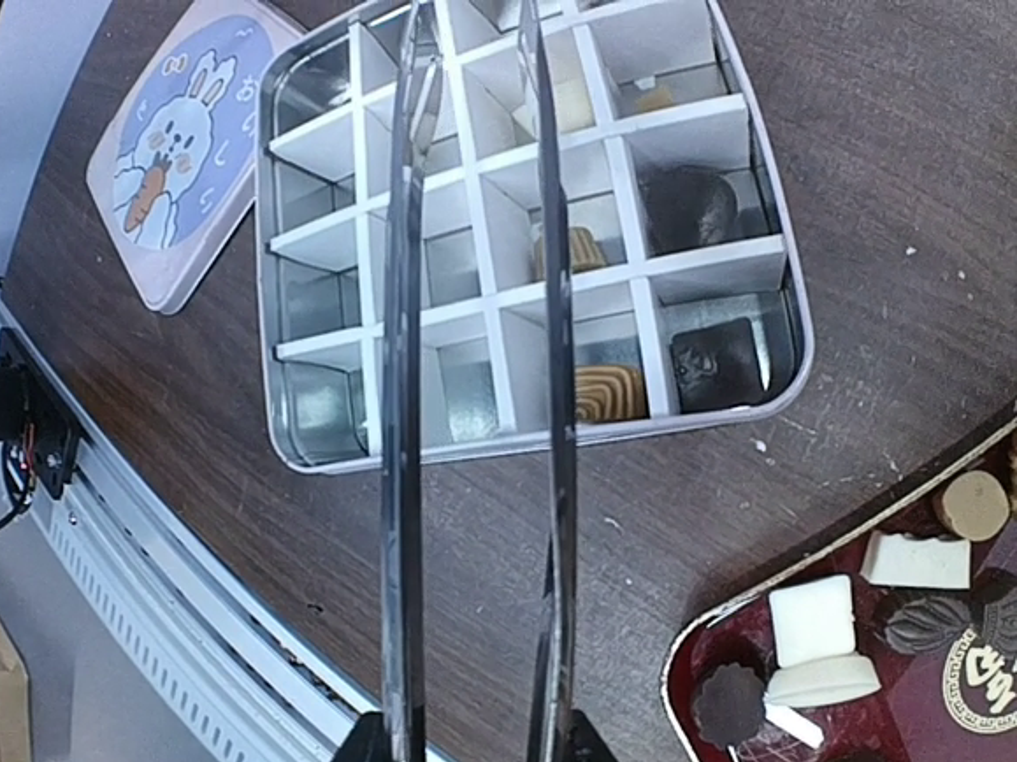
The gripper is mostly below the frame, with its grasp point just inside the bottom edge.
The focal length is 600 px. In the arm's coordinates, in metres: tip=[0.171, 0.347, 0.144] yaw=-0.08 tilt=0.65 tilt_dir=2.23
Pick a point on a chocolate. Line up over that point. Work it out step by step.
Chocolate: pixel (729, 711)
Going straight down, the gripper lands at: (635, 578)
Gap right in the image ≈ 0.039 m
Gap up in the image ≈ -0.042 m
Image right, in the arm's axes = (cos(yaw), sin(yaw)) = (cos(-0.08), sin(-0.08)) = (0.997, -0.080)
Image up, in the arm's axes = (-sin(yaw), cos(yaw)) = (0.080, 0.997)
Move = gap right · image right + gap up · image up = 0.039 · (0.997, -0.080) + (-0.042) · (0.080, 0.997) = (0.036, -0.045) m
Target = tip + move = (0.171, 0.347) + (0.036, -0.045) = (0.207, 0.302) m
Distance to move = √(0.036² + (-0.045)²) = 0.058 m
Lined up before moving (within 0.02 m)? 0.058 ≥ 0.02, so no
